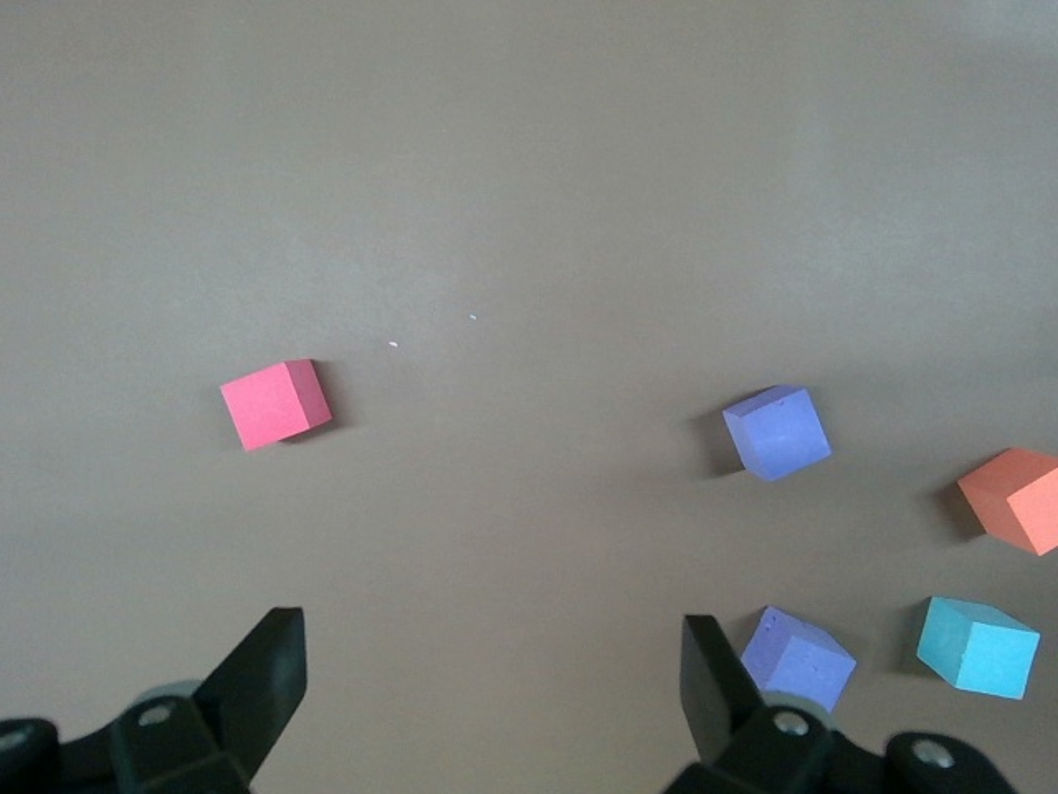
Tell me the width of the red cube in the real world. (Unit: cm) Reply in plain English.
I'd say 7.9 cm.
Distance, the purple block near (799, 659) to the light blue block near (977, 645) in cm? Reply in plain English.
That's roughly 15.3 cm.
